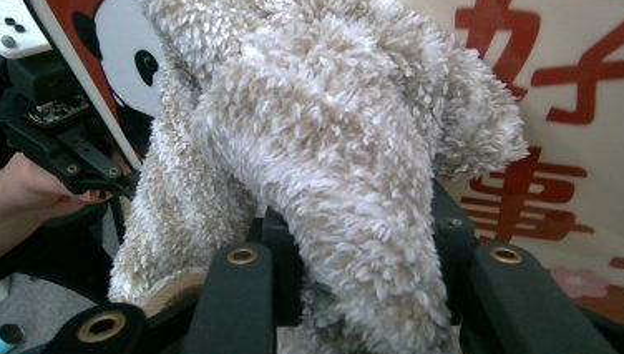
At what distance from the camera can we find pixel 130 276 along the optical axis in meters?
0.105

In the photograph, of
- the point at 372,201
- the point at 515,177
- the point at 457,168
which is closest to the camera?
the point at 372,201

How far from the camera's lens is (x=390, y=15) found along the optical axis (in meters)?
0.083

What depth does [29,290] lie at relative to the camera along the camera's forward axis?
1.336 metres

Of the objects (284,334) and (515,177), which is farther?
(515,177)

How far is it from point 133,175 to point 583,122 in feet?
0.750

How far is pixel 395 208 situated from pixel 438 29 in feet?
0.142

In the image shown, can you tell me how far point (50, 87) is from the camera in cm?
21.6

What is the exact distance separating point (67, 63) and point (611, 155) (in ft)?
0.778

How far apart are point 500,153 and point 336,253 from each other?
0.050 metres

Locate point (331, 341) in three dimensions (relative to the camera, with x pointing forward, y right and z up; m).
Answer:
(0.076, 0.004, -0.035)

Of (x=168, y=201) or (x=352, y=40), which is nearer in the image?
(x=352, y=40)

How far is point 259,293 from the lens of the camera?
63 millimetres

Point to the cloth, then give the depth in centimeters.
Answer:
(329, 120), 7.6 centimeters

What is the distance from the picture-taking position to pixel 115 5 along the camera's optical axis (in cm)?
15.1

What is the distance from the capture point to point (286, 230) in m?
0.076

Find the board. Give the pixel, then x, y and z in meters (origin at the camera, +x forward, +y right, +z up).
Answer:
[588, 80], at (0.091, 0.072, 0.025)

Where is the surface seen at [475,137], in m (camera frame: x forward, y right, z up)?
(0.088, 0.040, 0.010)

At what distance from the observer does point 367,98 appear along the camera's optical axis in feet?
0.257
